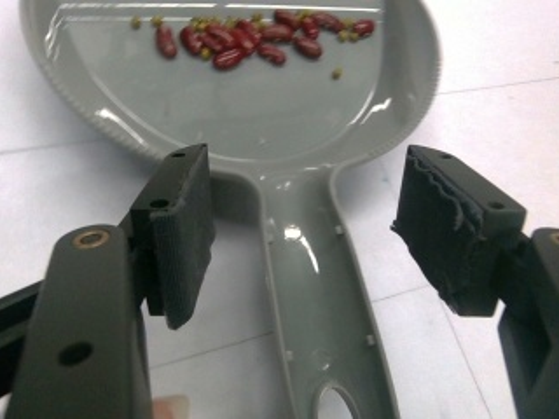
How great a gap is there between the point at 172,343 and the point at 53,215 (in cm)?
6.5

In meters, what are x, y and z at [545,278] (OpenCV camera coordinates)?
(0.045, 0.012, 0.064)

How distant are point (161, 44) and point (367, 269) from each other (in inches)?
5.57

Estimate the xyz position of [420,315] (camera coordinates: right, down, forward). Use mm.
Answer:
(56, 42, 150)

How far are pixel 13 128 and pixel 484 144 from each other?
21.5 centimetres

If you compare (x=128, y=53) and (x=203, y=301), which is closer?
(x=203, y=301)

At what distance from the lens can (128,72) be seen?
0.568ft

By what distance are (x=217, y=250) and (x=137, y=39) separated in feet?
0.371

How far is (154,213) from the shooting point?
0.074 metres

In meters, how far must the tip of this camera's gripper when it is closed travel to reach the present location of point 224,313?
0.058

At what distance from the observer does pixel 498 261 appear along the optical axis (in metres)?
0.077

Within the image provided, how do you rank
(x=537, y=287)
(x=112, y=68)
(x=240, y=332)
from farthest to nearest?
1. (x=112, y=68)
2. (x=240, y=332)
3. (x=537, y=287)

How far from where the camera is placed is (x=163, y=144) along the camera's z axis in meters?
0.160

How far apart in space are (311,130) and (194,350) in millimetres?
107

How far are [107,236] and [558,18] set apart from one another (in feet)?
1.004

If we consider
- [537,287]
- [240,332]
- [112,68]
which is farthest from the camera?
[112,68]

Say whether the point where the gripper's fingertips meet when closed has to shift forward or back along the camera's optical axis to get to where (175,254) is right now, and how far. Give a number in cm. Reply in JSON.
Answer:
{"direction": "back", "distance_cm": 3.2}

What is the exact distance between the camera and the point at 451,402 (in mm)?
137

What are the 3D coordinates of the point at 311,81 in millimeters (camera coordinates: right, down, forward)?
(16, -64, 190)

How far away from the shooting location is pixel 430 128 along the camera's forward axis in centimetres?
18.9

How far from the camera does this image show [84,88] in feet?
0.541

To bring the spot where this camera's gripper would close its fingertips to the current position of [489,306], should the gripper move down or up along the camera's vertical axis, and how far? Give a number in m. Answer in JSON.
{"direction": "down", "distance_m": 0.025}

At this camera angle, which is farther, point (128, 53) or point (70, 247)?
point (128, 53)

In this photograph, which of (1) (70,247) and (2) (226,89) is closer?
(1) (70,247)

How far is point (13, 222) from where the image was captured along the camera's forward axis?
0.137 metres

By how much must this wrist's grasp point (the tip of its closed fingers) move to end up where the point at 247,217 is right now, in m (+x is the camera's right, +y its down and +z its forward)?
(-0.019, 0.008, 0.047)

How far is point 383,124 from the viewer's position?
186 mm
